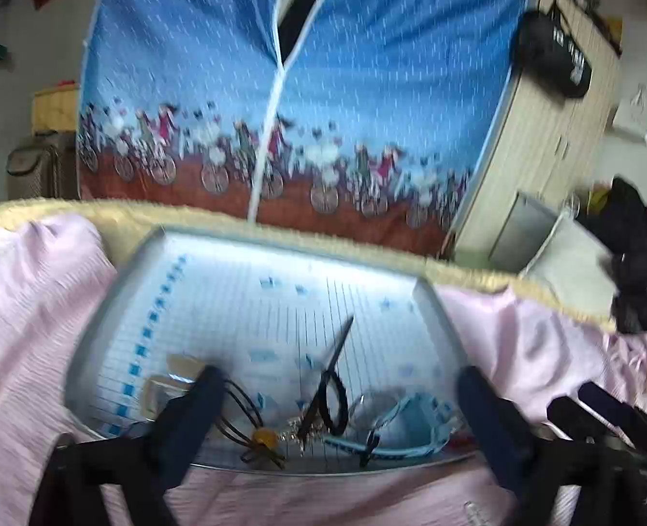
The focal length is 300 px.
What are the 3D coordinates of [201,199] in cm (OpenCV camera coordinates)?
(-41.0, -21.8, 92.4)

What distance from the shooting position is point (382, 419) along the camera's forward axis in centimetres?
20.2

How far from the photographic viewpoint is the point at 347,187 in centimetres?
94.8

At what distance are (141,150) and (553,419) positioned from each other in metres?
1.117

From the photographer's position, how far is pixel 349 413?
22.2 cm

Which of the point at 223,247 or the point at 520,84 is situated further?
the point at 520,84

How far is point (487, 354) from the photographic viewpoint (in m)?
0.314

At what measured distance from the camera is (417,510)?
153mm

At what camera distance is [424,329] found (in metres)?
0.342

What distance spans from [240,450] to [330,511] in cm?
7.7

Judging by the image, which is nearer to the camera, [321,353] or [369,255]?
[321,353]

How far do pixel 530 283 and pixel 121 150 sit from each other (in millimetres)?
1334

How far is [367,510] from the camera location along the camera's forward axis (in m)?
0.151

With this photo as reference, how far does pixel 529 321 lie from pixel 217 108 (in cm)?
95.8

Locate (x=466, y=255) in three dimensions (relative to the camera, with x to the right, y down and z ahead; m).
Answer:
(0.618, -0.043, 1.188)

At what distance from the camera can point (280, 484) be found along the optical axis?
160 millimetres

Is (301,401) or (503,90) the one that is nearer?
(301,401)

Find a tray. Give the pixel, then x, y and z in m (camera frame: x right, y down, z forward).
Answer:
(94,337), at (-0.190, 0.056, 0.185)
